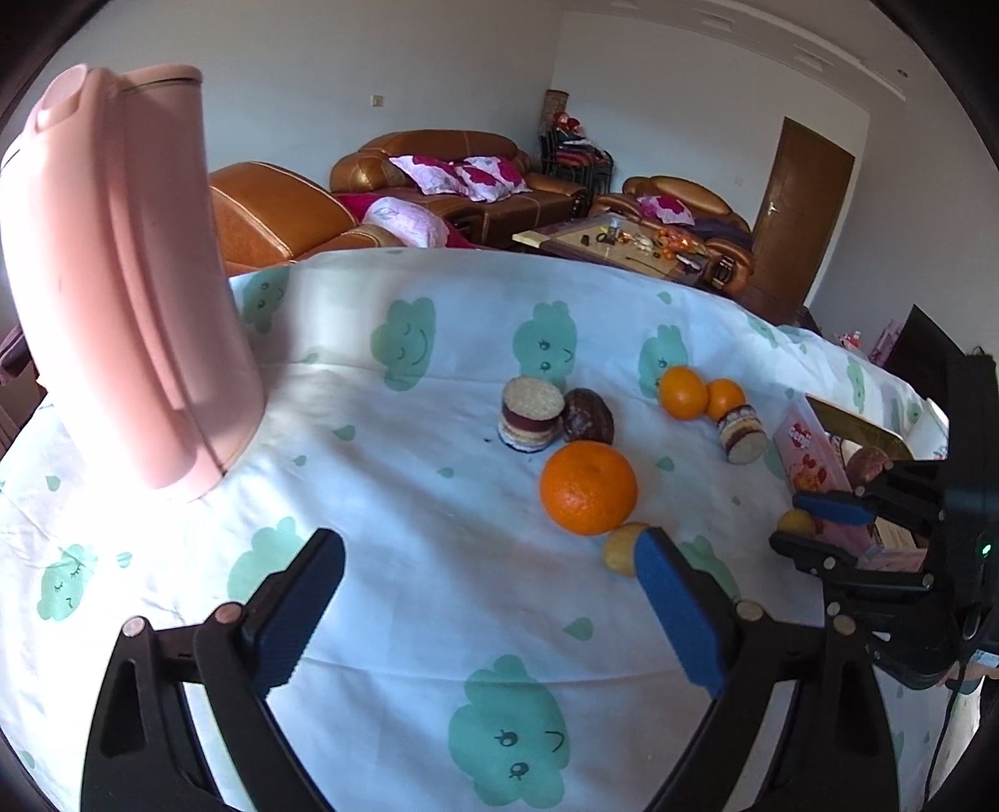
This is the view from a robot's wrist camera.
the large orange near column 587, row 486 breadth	4.5 cm.
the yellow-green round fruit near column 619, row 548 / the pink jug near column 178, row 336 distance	22.5 cm.
